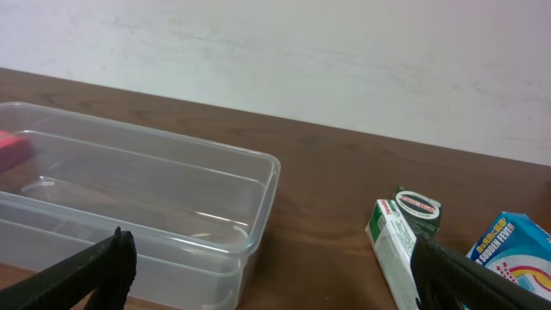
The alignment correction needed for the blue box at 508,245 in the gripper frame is 8.1 inches right and 4.1 inches down.
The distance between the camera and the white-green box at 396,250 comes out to 10.7 inches.
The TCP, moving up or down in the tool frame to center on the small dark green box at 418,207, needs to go 5.7 inches down.
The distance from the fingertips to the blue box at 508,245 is 10.2 inches.
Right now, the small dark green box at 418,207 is 13.1 inches from the gripper tips.
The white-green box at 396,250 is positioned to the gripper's right.
